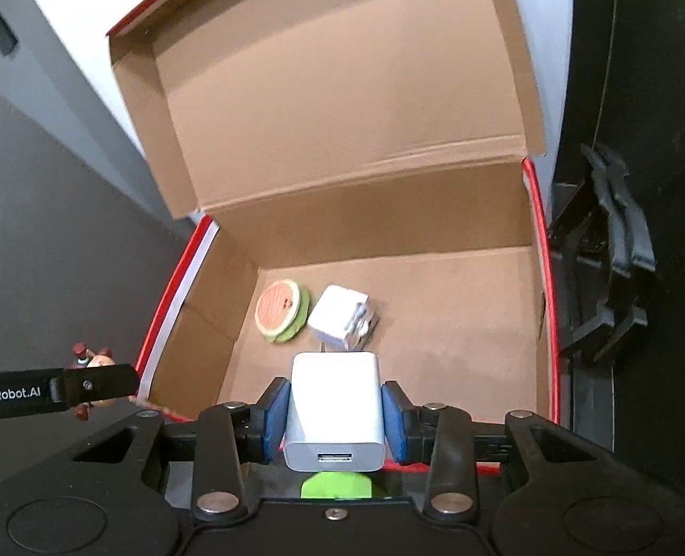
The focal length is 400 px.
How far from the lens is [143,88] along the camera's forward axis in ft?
1.081

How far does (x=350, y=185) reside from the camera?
12.67 inches

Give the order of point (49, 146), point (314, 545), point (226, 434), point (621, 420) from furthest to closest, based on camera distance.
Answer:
point (49, 146), point (621, 420), point (226, 434), point (314, 545)

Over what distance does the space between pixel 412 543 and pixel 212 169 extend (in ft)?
1.225

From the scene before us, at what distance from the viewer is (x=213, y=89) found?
1.054 ft

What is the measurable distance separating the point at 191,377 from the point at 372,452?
28.7 centimetres

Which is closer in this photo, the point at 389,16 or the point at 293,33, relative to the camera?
the point at 389,16

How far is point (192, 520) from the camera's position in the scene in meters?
0.051

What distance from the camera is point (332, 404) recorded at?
130 millimetres

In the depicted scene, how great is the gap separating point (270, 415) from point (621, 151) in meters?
0.304

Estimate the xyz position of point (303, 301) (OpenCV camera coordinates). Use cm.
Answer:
(-3.8, 2.3, 39.0)

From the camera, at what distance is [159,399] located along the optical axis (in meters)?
0.317

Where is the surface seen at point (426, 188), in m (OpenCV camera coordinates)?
(0.066, -0.072, 0.307)

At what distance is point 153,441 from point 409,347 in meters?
0.284

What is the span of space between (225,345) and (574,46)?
434mm

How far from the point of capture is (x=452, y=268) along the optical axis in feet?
1.189

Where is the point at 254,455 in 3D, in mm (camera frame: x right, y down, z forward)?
(-23, 47, 97)

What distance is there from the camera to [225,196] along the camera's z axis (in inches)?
14.76

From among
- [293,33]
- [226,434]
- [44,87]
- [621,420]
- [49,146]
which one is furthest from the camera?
[44,87]

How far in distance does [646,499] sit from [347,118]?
0.980 feet

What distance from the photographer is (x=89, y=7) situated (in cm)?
29.4

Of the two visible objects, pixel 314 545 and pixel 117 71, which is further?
pixel 117 71
